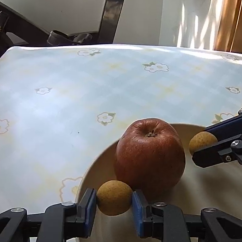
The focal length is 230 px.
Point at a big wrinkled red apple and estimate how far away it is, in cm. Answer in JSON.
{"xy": [149, 158], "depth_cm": 16.9}
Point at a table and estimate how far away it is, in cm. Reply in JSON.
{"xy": [56, 92], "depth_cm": 32.7}
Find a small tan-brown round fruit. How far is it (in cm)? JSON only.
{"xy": [114, 198], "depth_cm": 15.1}
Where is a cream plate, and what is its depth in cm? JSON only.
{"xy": [225, 202], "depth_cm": 19.8}
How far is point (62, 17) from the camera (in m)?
0.96
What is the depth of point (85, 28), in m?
1.01
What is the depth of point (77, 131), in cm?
26.9
